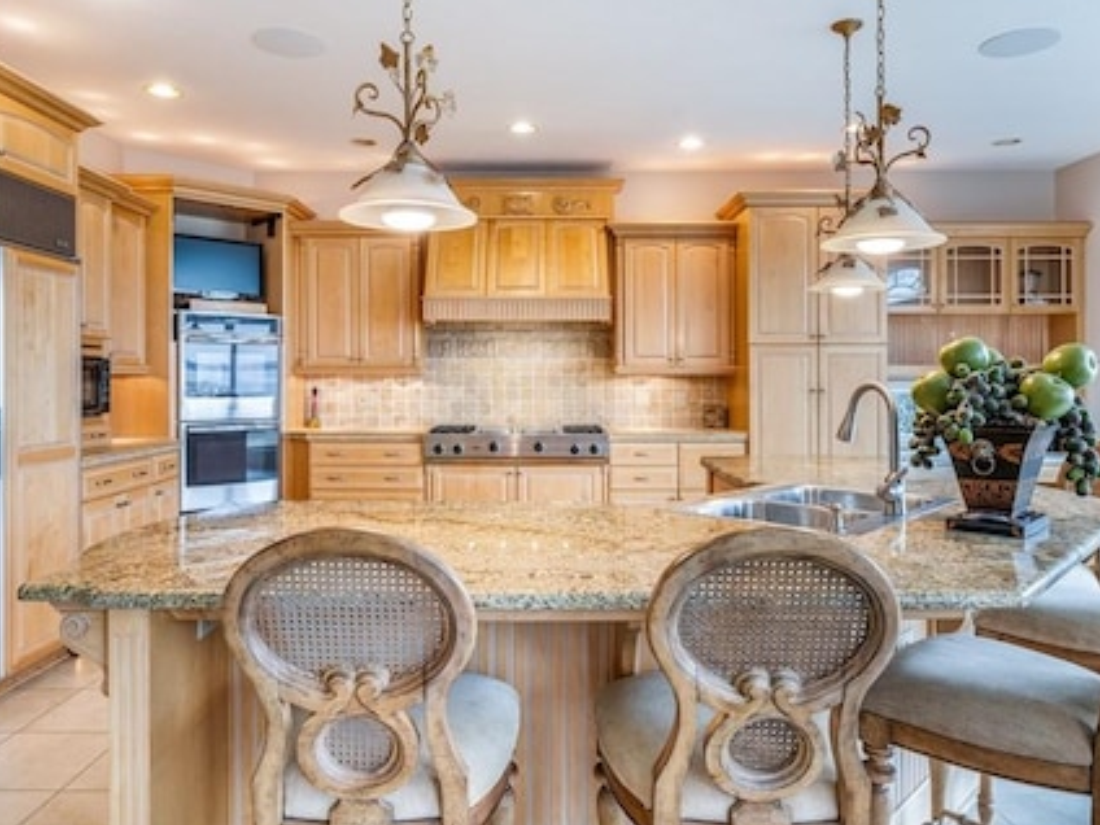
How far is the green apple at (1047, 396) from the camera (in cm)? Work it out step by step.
Edges: (1027, 376), (1065, 414)
Actual size ≈ 11.8 cm
Apparent size = sqrt((1065 - 1027)^2 + (414 - 376)^2) = 54 px
Focal length ≈ 740 px
Depth = focal length * actual size / apparent size = 740 * 11.8 / 54 = 161.7 cm
